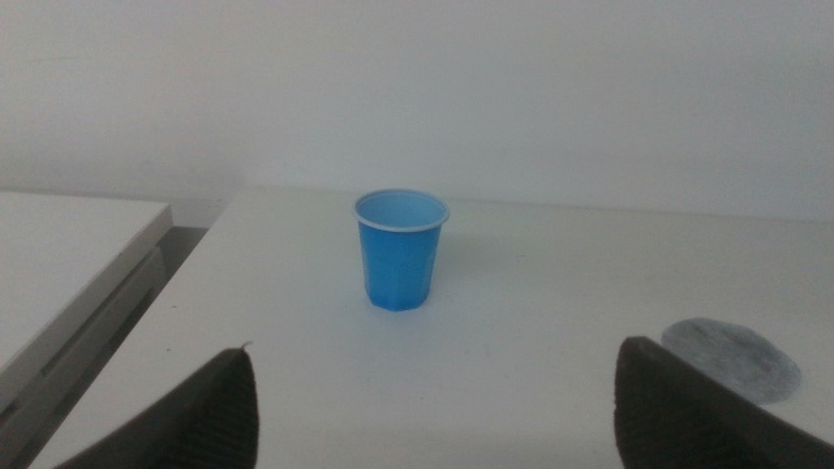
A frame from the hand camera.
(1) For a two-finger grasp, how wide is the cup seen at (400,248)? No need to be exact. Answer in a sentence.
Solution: I'd put it at 56 millimeters.
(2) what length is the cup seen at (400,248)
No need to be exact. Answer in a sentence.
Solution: That's around 95 millimeters.
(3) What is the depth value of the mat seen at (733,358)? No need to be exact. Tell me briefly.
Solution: 423 millimeters, roughly.
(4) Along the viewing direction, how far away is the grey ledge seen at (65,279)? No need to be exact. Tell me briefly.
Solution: 476 millimeters from the camera.
